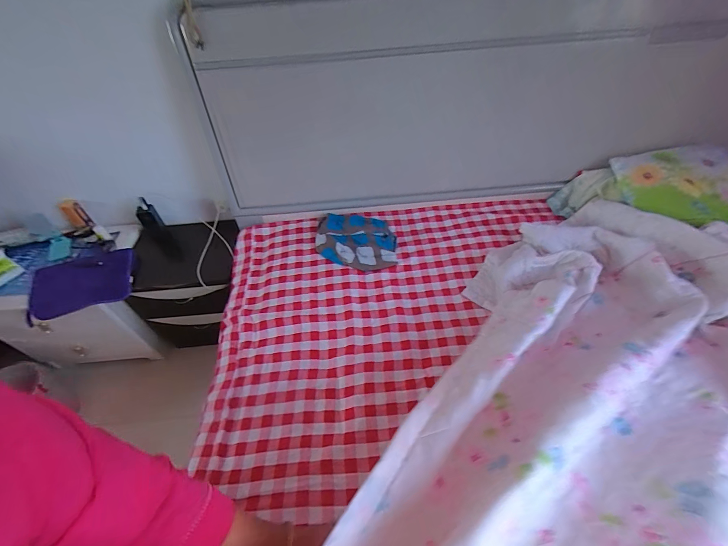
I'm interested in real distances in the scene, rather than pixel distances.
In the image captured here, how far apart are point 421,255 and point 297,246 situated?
407 mm

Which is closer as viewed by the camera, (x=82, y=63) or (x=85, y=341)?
(x=82, y=63)

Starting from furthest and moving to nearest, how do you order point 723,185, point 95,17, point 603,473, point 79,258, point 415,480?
1. point 79,258
2. point 723,185
3. point 95,17
4. point 603,473
5. point 415,480

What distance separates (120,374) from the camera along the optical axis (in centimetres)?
134.6

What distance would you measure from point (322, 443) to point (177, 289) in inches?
28.83

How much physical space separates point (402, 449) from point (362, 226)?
0.744 meters

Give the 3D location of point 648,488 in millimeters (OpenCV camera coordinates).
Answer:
(409, 310, 465)

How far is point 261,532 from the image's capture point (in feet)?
1.230

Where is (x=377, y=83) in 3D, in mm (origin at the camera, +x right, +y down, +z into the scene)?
(41, -576, 980)

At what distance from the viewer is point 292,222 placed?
113.6 cm

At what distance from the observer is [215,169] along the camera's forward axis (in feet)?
3.846

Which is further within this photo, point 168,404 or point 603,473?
point 168,404

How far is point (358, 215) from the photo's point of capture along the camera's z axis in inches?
43.96

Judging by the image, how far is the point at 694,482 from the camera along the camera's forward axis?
1.468ft

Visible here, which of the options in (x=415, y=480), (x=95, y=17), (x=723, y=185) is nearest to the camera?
(x=415, y=480)

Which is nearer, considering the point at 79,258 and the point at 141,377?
the point at 79,258

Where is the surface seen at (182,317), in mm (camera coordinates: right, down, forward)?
(-682, 168, 1211)

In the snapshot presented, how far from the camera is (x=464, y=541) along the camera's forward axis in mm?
318

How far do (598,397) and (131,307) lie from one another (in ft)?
4.512

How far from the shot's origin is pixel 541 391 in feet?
2.135

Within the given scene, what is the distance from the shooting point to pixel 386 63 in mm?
928

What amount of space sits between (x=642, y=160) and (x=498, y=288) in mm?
624

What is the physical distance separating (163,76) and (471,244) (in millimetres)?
1023
